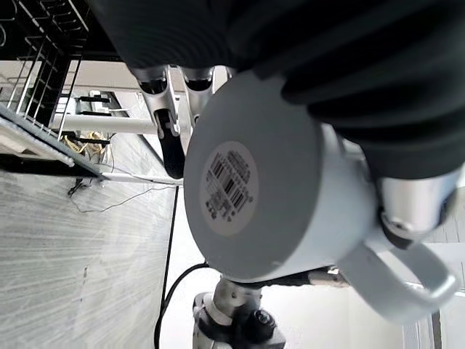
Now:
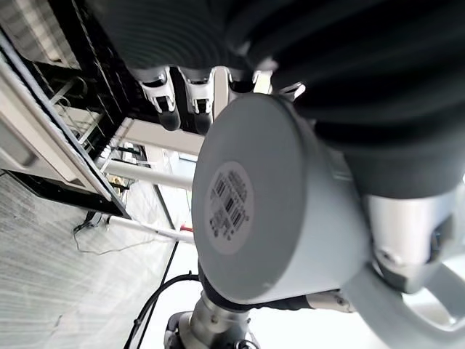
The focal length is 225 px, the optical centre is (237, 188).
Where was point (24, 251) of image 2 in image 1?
[25, 223]
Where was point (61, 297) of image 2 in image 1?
[80, 254]
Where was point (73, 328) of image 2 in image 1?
[101, 275]
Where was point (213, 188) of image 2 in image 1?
moved
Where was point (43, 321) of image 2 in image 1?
[71, 275]
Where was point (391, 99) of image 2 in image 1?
on the gripper
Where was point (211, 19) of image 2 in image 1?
on the gripper
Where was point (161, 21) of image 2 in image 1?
on the gripper
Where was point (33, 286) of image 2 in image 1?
[49, 251]
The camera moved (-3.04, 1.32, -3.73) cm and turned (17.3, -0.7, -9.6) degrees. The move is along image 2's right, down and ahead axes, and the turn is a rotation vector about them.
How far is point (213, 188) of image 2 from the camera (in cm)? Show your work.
Same point in image 1: it moved, so can't triangulate
Estimated depth ~ 12.6 cm
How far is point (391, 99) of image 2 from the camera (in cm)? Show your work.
Same point in image 1: it moves with the camera, so can't triangulate
Estimated depth ~ 4.8 cm
